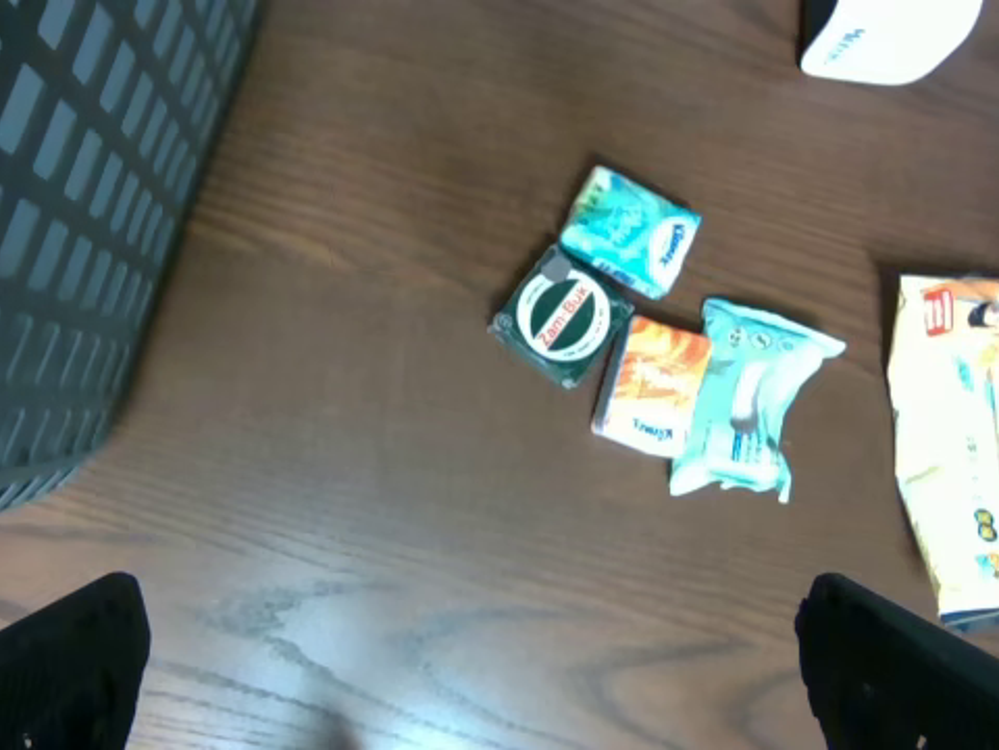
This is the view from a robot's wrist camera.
Prompt: Looking at the green packet at pixel (560, 319), how wide is it?
Response: approx. 6.5cm

Prompt: Camera distance of the pale mint soft plastic packet at pixel (769, 353)?
Response: approx. 40.0cm

